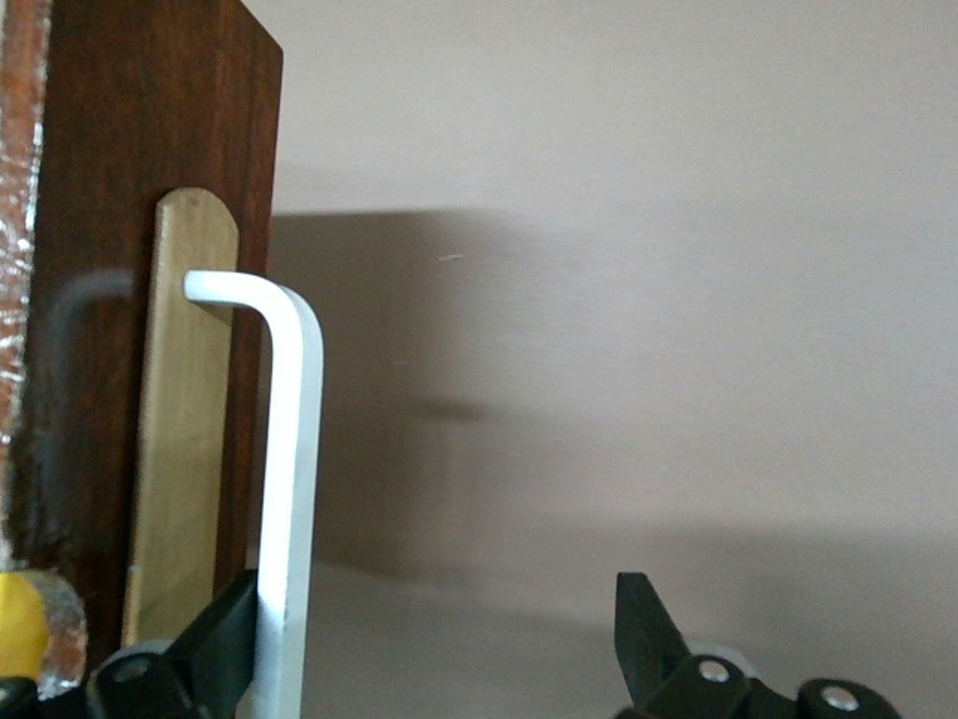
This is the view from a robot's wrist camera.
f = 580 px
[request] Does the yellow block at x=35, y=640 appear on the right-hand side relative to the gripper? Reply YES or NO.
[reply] NO
